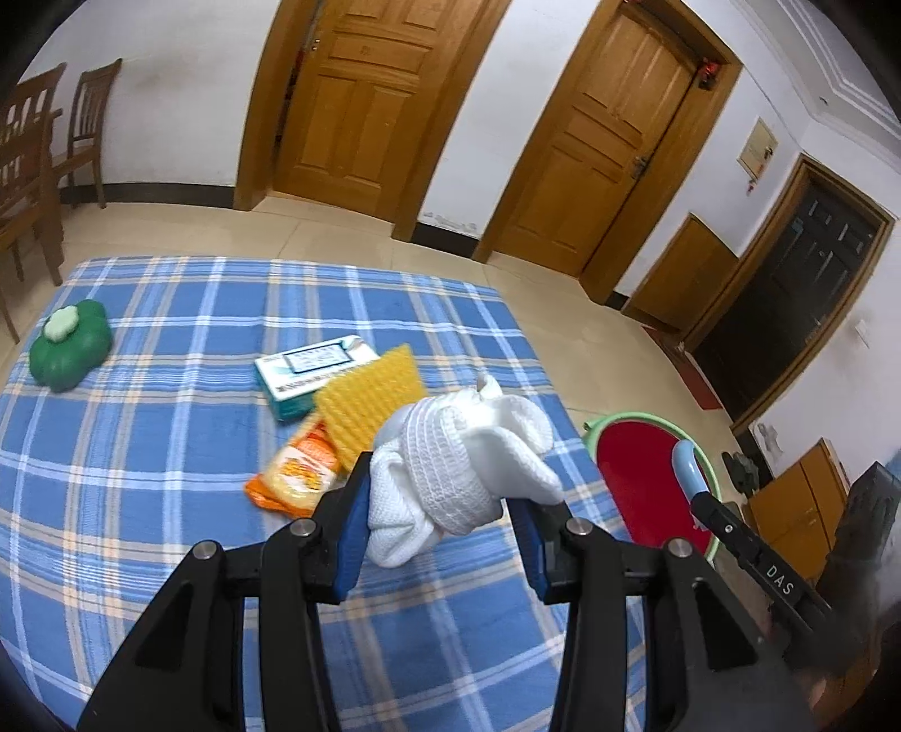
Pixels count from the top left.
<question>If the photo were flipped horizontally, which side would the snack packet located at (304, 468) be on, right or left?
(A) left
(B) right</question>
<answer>B</answer>
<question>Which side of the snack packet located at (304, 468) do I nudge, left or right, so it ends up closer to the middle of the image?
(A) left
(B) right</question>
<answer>A</answer>
